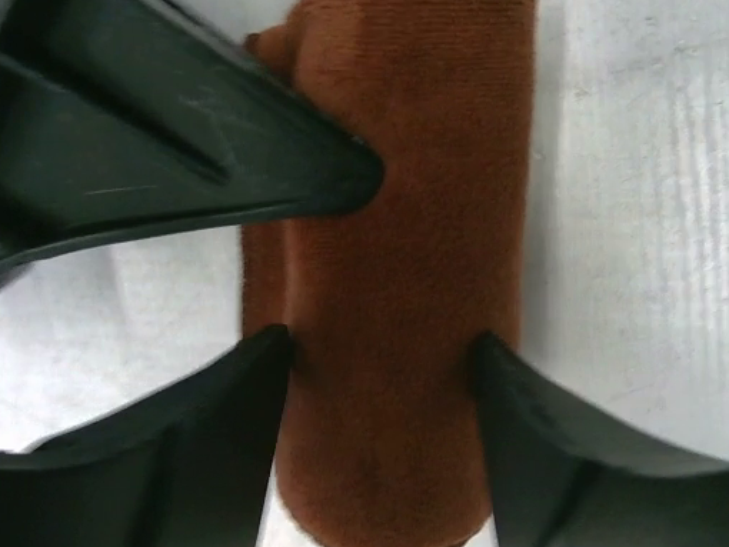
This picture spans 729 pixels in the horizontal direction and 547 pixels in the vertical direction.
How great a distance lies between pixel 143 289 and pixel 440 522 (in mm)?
144

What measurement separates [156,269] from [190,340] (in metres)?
0.030

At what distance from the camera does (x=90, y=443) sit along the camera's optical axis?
75mm

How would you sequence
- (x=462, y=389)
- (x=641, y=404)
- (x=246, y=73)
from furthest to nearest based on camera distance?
(x=641, y=404) > (x=462, y=389) > (x=246, y=73)

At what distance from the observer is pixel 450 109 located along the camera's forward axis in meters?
0.131

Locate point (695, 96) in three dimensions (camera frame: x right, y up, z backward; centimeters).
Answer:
(9.0, 4.8, -14.7)

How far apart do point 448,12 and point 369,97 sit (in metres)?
0.026

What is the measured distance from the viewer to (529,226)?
0.170 meters

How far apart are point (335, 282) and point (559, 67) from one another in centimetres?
8.9

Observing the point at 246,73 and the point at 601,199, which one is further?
the point at 601,199

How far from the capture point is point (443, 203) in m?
0.136

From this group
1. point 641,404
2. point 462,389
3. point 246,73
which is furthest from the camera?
point 641,404

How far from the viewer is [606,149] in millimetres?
158

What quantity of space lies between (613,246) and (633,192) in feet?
0.055

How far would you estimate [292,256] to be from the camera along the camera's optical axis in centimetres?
15.0

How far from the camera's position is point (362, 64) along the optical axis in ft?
0.427

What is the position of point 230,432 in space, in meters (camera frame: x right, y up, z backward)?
(-0.024, -0.029, -0.104)

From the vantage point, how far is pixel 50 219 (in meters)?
0.133

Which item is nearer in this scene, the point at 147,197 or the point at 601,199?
the point at 147,197

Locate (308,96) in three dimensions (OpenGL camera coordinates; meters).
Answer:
(-0.014, 0.043, -0.138)

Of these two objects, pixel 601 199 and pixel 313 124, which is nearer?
pixel 313 124

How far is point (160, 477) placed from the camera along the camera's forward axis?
75 mm

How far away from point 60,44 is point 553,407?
0.394 ft
